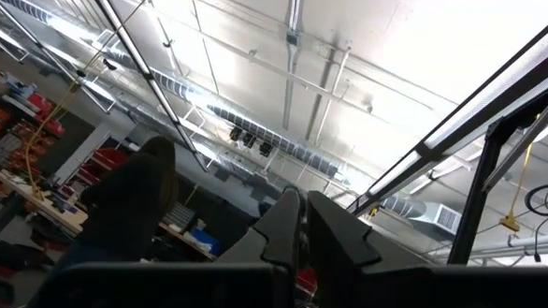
camera to the spot at pixel (448, 66) distance pls
I need it in m. Format: JSON
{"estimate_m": 2.28}

Less than 2 m from the camera: is that where the spot at pixel (360, 60) is? Format: JSON
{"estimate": false}

Tell me how far into the scene the spot at pixel (214, 248) sits, measured from the camera. I need it in m. Format: JSON
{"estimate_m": 4.62}

What's the camera's distance to the spot at pixel (219, 152) in m? Format: JSON
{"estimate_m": 5.23}

How far from the camera would you say the spot at pixel (410, 113) is in m? Format: JSON
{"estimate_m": 2.91}

Depth to the spot at pixel (338, 59), please. I need it in m. Format: JSON
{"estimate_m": 2.85}

